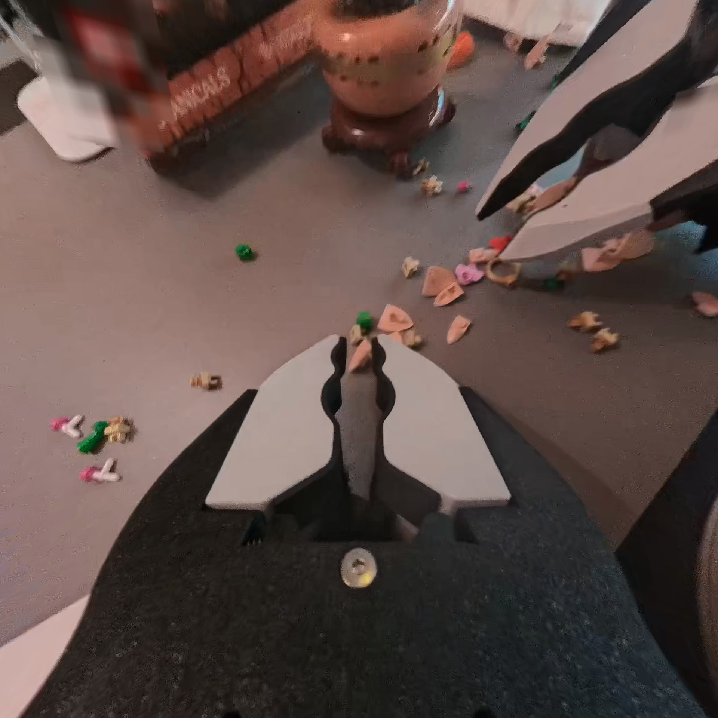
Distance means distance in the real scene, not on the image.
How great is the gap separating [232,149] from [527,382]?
276mm

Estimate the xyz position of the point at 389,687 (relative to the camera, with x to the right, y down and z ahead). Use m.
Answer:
(0.004, 0.042, 0.038)

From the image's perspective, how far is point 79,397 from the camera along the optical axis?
18.2 centimetres

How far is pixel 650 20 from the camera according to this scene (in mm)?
110

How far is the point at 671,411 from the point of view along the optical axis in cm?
13.8

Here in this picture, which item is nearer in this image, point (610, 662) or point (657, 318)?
point (610, 662)

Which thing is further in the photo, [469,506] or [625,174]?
[625,174]

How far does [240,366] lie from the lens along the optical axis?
175mm

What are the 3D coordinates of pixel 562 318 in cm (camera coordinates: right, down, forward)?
(10.8, -2.1, 16.0)

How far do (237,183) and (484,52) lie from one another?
22.5cm

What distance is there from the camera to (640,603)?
0.512 feet

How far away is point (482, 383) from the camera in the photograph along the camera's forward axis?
0.154 meters

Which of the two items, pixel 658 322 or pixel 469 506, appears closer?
pixel 469 506

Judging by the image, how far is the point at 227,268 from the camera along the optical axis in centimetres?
20.1

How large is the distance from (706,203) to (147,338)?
27.3 centimetres

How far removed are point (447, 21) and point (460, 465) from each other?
21.0 cm

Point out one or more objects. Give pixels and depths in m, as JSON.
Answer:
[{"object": "brick-patterned box", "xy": [233, 77], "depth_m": 0.200}, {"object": "white sheet", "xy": [31, 641], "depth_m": 0.137}, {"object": "green stud", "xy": [364, 319], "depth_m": 0.166}, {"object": "grey table", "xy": [155, 310], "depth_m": 0.197}]

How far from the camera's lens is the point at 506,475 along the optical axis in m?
0.068
